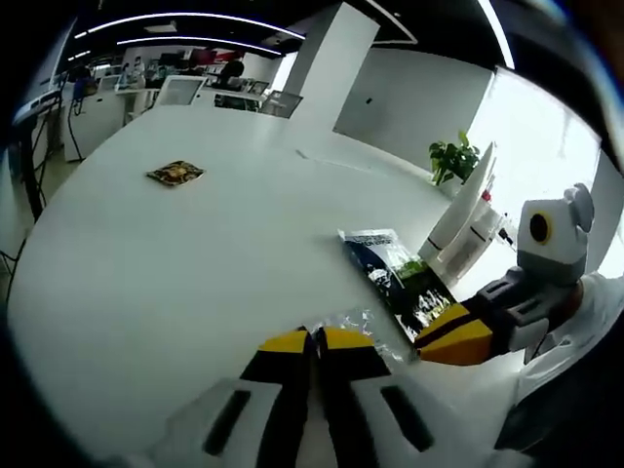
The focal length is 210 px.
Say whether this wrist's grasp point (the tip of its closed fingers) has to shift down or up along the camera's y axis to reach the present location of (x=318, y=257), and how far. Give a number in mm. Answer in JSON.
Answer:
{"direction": "up", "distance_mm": 29}

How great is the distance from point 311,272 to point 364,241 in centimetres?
8.8

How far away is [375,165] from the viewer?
669 mm

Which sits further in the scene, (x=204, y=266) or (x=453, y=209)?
(x=453, y=209)

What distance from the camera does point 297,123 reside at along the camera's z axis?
2.825 ft

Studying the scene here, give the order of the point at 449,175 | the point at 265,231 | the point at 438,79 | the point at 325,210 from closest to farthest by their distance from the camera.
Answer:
1. the point at 265,231
2. the point at 325,210
3. the point at 449,175
4. the point at 438,79

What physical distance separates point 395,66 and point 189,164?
3.661 metres

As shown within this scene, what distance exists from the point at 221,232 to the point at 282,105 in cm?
214.0

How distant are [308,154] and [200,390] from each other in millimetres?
467

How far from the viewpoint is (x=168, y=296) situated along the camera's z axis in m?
0.103

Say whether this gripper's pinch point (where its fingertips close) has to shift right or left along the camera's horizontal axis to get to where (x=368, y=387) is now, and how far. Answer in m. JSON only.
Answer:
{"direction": "right", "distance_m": 0.019}

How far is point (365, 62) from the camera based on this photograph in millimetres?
2721

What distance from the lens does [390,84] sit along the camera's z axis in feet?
8.093

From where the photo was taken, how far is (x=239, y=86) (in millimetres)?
2222

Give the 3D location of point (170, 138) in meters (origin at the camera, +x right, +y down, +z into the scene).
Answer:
(-0.280, -0.183, 0.290)

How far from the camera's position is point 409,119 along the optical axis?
93.13 inches

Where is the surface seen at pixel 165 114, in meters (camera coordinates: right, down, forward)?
(-0.468, -0.372, 0.428)

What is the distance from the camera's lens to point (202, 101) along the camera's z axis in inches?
59.09

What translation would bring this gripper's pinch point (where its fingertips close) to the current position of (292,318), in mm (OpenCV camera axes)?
(-13, 6, 5)

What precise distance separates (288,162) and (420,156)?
2591mm

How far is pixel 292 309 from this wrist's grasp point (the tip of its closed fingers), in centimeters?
1.8

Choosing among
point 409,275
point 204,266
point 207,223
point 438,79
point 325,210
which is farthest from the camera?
point 438,79

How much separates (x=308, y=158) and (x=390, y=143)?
107.64 inches

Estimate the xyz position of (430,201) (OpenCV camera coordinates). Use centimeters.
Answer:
(36.9, -10.6, 58.5)

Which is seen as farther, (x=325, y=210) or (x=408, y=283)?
(x=325, y=210)

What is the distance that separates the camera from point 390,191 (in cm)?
46.1

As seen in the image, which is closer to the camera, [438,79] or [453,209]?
[453,209]
